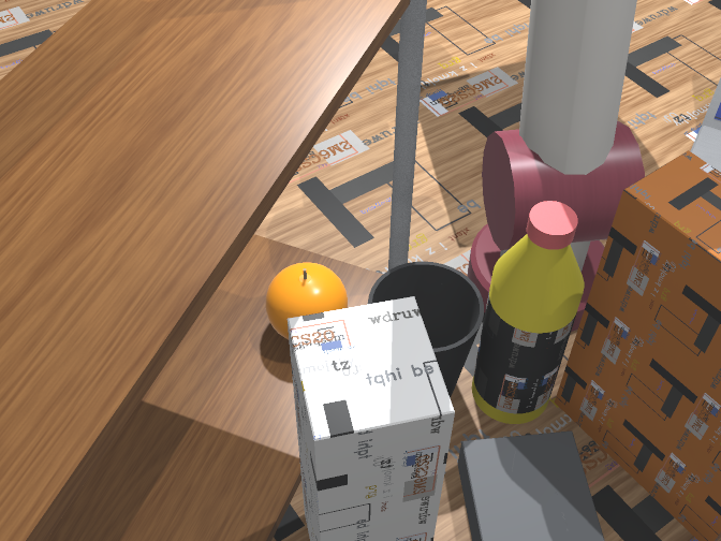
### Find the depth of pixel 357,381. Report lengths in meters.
0.416

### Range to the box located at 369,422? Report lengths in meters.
0.401

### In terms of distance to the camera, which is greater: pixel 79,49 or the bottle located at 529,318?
bottle located at 529,318

